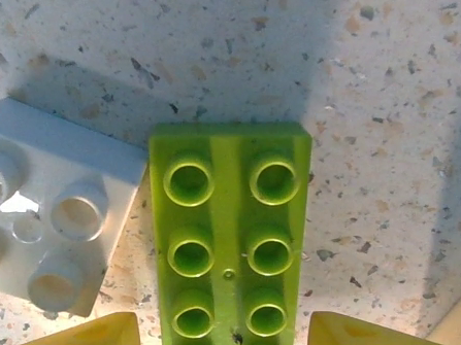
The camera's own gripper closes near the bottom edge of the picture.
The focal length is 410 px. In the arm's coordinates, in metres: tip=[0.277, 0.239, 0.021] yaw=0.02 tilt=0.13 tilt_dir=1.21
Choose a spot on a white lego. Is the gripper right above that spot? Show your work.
White lego: at (31, 210)
Spot straight below the gripper: (224, 333)
Offset right in the picture ≈ -0.034 m
Offset up in the picture ≈ 0.036 m
Picture right, in the arm's axes = (cos(yaw), sin(yaw)) = (cos(0.02), sin(0.02)) = (1.000, 0.020)
Picture up, in the arm's axes = (-sin(yaw), cos(yaw)) = (-0.020, 1.000)
Move = offset right × picture right + offset up × picture up = -0.034 × (1.000, 0.020) + 0.036 × (-0.020, 1.000) = (-0.035, 0.035) m
Target = tip + move = (0.277, 0.239) + (-0.035, 0.035) = (0.242, 0.274) m
Distance to move = √((-0.035)² + 0.035²) = 0.049 m
Lined up (within 0.02 m)? 0.049 ≥ 0.02, so no
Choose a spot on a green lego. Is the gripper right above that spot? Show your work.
Green lego: at (228, 251)
Spot straight below the gripper: (224, 333)
Offset right in the picture ≈ 0.000 m
Offset up in the picture ≈ 0.022 m
Picture right, in the arm's axes = (cos(yaw), sin(yaw)) = (cos(0.02), sin(0.02)) = (1.000, 0.020)
Picture up, in the arm's axes = (-sin(yaw), cos(yaw)) = (-0.020, 1.000)
Move = offset right × picture right + offset up × picture up = 0.000 × (1.000, 0.020) + 0.022 × (-0.020, 1.000) = (0.000, 0.022) m
Target = tip + move = (0.277, 0.239) + (0.000, 0.022) = (0.277, 0.261) m
Distance to move = √(0.000² + 0.022²) = 0.022 m
Lined up (within 0.02 m)? 0.022 ≥ 0.02, so no
